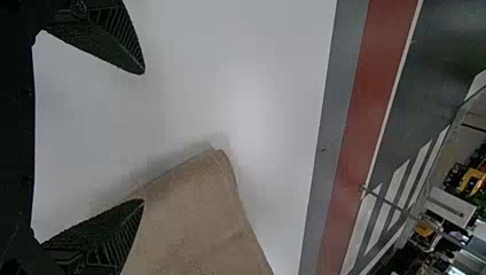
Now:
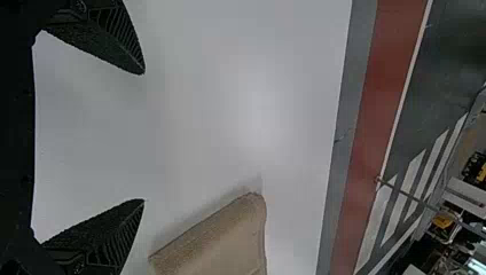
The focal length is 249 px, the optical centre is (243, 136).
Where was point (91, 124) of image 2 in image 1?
[78, 140]
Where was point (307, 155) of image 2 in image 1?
[288, 168]
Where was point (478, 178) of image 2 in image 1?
[458, 188]
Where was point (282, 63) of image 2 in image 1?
[264, 83]
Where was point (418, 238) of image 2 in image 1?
[401, 247]
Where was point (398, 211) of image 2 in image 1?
[382, 220]
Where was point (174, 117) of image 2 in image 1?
[159, 133]
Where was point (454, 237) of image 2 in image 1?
[435, 246]
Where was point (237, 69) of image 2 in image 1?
[221, 89]
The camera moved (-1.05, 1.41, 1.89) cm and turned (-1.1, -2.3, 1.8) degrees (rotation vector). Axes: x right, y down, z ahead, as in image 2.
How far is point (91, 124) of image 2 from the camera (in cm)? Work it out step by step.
Same point in image 1: (78, 140)
Lens distortion: small
Without the rotation = (78, 140) rotated by (1.1, 2.3, -1.8) degrees = (92, 140)
Parallax in y = 140 - 124 = 16 px
Pixels from centre = 140 - 136 = 4 px
Depth = (focal length * move down - pixels from centre * move ahead) / parallax = (249 * 1.41 - 4 * 1.89) / 16 = (351.09 - 7.56) / 16 = 343.53 / 16 = 21.5 cm
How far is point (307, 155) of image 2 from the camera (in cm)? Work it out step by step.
Same point in image 1: (288, 168)
Lens distortion: small
Without the rotation = (288, 168) rotated by (1.1, 2.3, -1.8) degrees = (299, 162)
Parallax in x = 299 - 307 = -8 px, too small to triangulate
Estimated depth ~ 44.5 cm
